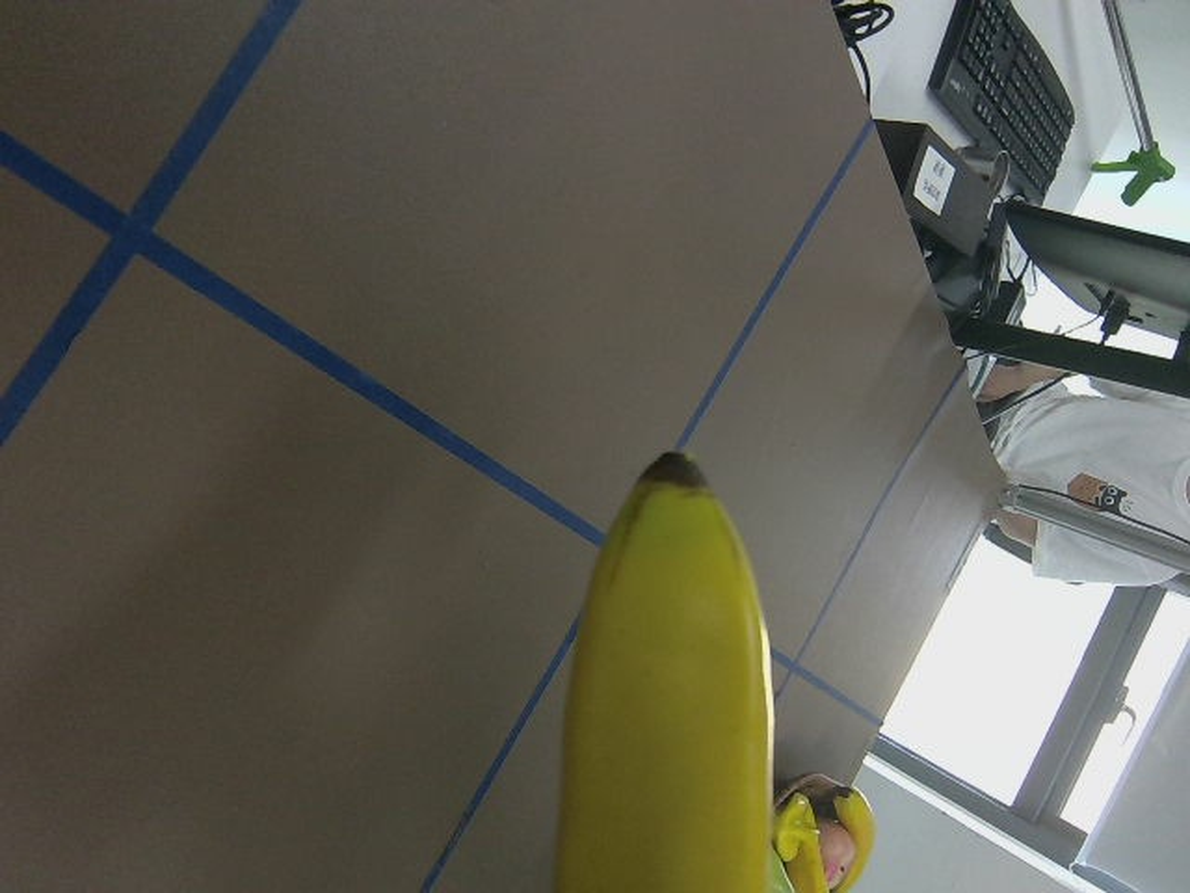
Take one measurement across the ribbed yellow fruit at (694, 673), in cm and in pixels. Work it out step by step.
True size ≈ 3.1 cm
Edge pixels: (573, 673), (768, 673)
Size in the image = 768 − 573 = 195 px
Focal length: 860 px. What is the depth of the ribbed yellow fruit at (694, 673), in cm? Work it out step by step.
Depth = focal length × true size ÷ size in the image = 860 × 3.1 ÷ 195 = 13.7 cm
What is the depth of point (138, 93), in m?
0.316
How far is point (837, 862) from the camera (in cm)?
100.5
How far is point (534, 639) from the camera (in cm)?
59.2
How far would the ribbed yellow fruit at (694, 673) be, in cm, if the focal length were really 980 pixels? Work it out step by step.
Depth = focal length × true size ÷ size in the image = 980 × 3.1 ÷ 195 = 15.6 cm
